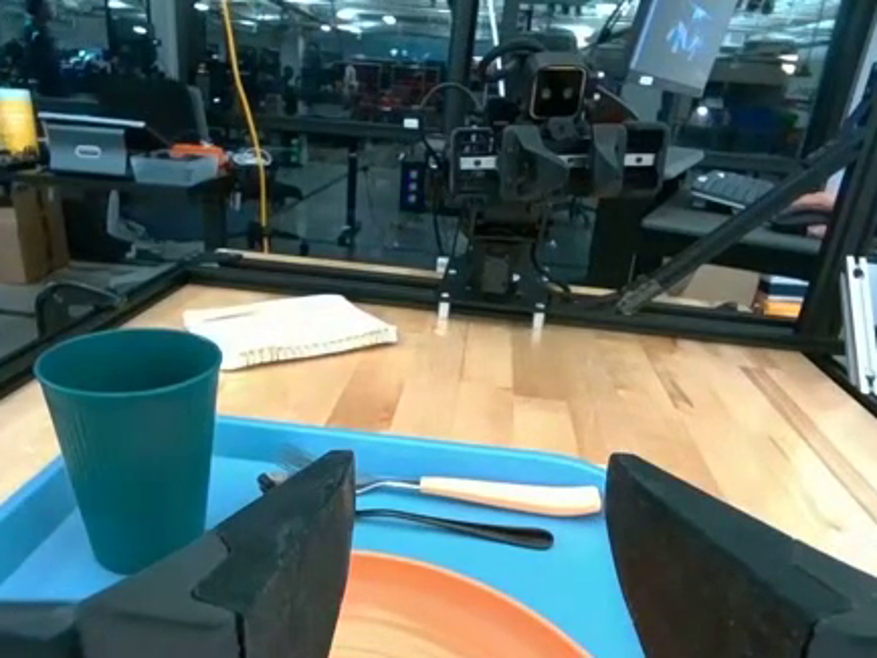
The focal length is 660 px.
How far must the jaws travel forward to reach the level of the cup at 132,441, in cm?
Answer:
16.7
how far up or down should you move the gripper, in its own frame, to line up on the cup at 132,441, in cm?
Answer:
7.7 down
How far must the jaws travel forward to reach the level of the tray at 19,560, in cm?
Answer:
17.3
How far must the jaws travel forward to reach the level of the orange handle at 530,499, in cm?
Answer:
25.7
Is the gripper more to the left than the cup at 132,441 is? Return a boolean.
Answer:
false
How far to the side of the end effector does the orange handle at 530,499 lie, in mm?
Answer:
59 to the right
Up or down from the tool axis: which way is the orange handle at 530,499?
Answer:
down
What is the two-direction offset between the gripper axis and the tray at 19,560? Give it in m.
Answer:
0.209 to the left; 0.146 down
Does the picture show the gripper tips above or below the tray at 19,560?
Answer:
above
